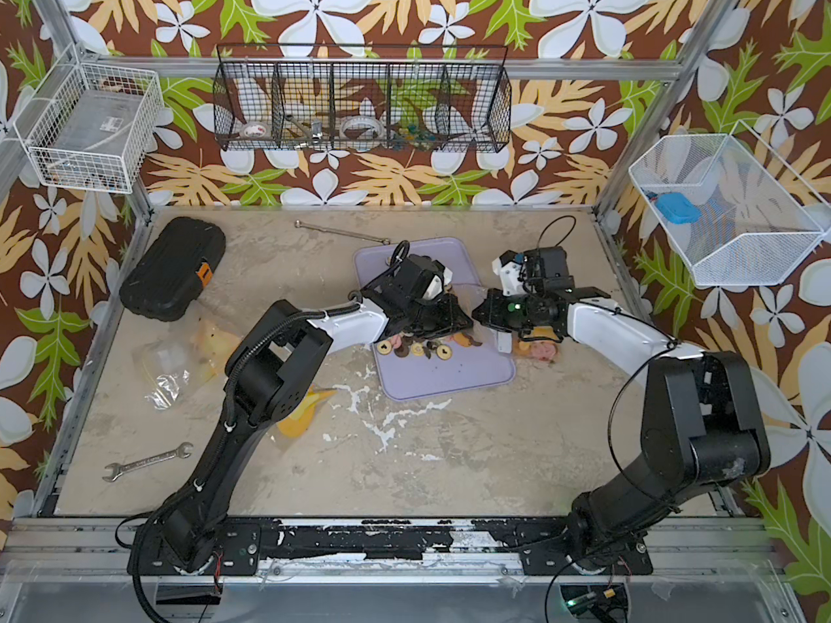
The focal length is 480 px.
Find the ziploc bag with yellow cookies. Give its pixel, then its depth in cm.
(164, 369), 95.3 cm
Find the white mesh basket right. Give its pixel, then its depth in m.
(758, 221), 0.786 m
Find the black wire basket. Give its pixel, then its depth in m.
(430, 98), 0.988 m
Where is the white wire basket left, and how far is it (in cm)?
(89, 127), 87.0 cm
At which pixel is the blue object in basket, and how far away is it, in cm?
(675, 207), 86.5 cm
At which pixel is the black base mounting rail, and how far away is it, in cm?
(543, 546), 75.5 cm
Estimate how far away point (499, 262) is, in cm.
89.7
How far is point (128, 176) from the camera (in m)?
0.804
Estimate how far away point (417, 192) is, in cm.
124.0
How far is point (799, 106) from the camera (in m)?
0.715
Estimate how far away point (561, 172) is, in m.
1.195
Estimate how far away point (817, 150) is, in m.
0.685
